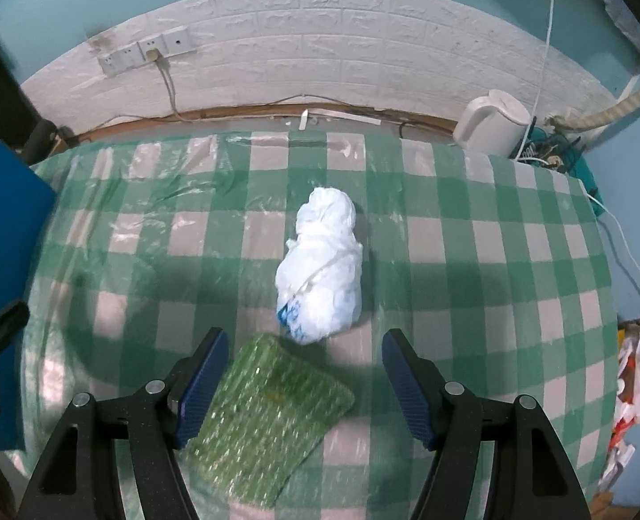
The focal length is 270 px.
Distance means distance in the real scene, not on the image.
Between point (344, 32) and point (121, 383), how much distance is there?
74.2cm

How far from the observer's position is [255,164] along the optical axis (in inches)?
7.86

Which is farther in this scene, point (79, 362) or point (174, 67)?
point (174, 67)

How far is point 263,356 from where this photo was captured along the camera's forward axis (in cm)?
15.4

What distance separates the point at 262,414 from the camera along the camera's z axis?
0.464 ft

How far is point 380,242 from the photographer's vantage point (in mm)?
192

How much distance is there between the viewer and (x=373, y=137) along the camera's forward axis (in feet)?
0.66

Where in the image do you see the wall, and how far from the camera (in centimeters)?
(317, 33), 49.1 centimeters

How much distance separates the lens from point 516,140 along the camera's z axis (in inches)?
19.02

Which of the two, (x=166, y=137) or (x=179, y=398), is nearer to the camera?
(x=179, y=398)

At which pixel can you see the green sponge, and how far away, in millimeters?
(268, 420), 140 millimeters

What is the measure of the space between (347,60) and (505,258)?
0.63 m

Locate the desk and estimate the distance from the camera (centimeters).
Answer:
(473, 260), 18.9 centimeters

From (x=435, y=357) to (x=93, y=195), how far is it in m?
0.31

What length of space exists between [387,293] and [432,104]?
0.72m

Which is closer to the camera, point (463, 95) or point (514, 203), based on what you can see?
point (514, 203)

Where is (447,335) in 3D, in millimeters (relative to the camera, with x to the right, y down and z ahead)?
(90, 52, 172)

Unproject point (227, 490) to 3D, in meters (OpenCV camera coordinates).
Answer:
(-0.056, 0.146, 0.119)

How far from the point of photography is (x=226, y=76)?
1.991 ft

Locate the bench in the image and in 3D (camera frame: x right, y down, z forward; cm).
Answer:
(494,264), at (14.0, 0.3, 18.7)

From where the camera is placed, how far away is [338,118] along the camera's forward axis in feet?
2.38
